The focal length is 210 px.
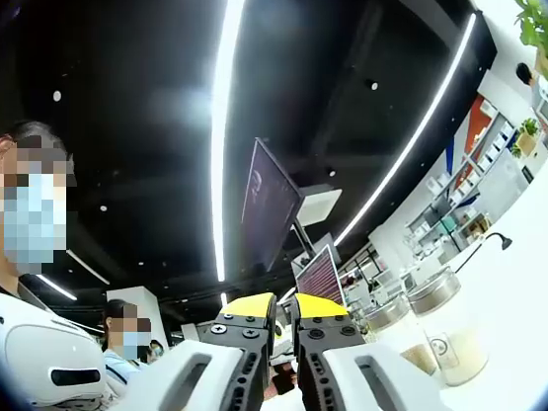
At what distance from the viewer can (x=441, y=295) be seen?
0.12m

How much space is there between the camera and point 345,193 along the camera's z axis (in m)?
3.72

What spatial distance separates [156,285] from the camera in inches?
153.96

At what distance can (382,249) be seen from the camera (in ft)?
15.52

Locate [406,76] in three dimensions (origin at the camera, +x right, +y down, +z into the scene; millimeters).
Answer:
(1870, -1839, 2100)

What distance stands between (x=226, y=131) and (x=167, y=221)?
1600 mm

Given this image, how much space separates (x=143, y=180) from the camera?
213.2 cm

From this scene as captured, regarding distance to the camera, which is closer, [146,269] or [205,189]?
[205,189]

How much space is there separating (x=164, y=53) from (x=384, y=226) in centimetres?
559.2

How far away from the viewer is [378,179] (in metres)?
3.79

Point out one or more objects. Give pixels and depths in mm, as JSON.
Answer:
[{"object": "monitor", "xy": [269, 205], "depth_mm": 879}]

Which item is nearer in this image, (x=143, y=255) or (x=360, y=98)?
(x=360, y=98)

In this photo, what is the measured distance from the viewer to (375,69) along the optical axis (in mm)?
1952

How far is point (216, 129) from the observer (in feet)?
5.73

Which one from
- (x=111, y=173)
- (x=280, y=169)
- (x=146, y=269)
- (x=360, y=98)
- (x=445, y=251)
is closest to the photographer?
(x=280, y=169)

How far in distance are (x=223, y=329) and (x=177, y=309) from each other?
6.33 m

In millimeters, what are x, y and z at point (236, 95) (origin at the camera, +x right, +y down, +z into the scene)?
(-381, -1081, 1829)

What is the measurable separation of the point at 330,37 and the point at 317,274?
217.0cm
